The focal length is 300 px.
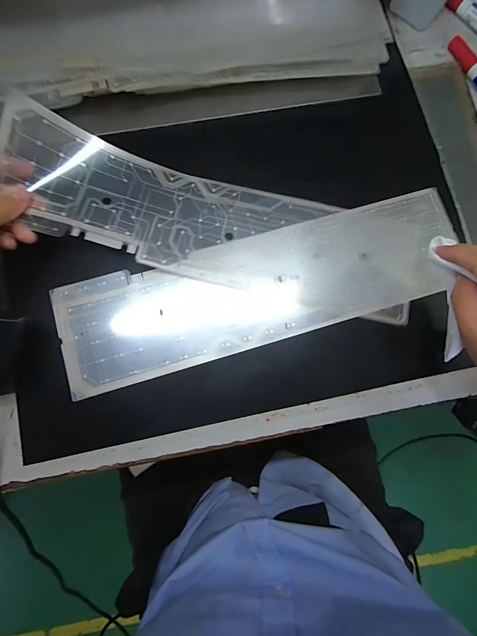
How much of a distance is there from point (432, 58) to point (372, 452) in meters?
0.586

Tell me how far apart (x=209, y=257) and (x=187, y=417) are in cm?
15.7

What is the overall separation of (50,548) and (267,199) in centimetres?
52.3

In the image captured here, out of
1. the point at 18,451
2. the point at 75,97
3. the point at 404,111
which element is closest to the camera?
the point at 18,451

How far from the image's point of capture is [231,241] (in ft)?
1.007

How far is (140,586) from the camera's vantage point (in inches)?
17.05

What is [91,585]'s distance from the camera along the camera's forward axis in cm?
42.3

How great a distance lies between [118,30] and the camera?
32.7 centimetres

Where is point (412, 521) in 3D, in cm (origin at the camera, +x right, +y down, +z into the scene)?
(26.4, 31.0, 45.0)

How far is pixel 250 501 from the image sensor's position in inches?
16.22

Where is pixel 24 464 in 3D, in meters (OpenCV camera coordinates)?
(-0.195, 0.134, 0.270)

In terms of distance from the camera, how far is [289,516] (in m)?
0.375

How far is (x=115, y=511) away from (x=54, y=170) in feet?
1.621

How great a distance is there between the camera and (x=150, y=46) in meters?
0.317

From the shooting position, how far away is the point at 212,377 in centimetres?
28.3

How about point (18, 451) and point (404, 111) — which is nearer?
point (18, 451)

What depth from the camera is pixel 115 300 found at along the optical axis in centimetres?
29.5

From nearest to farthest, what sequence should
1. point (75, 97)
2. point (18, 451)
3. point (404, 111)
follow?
point (18, 451)
point (75, 97)
point (404, 111)

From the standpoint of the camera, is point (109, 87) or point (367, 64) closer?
point (109, 87)

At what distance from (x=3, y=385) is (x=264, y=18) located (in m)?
0.456

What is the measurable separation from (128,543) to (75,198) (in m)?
0.515

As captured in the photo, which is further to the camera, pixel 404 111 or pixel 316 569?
pixel 404 111

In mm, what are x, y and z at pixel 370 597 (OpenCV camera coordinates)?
(121, 257, 272)
